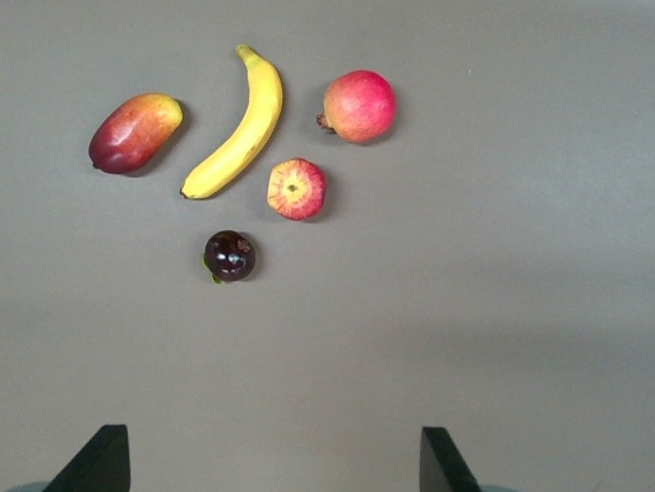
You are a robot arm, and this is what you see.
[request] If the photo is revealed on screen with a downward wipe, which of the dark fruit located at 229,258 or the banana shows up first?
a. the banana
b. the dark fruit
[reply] a.
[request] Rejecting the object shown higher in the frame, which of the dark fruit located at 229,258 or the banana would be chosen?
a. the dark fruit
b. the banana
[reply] a.
